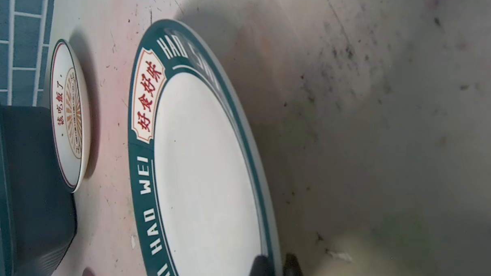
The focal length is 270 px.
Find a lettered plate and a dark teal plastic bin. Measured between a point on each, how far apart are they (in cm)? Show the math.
Lettered plate: at (69, 108), depth ≈ 39.1 cm
Dark teal plastic bin: at (37, 213), depth ≈ 37.5 cm
Offset across the image ≈ 13.9 cm
Depth offset = 39.1 - 37.5 = 1.6 cm
Straight-line distance = sqrt(offset across the image^2 + depth offset^2) = sqrt(13.9^2 + 1.6^2) = 14.0 cm
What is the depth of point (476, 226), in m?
0.08
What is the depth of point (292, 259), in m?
0.09
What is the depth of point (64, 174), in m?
0.38
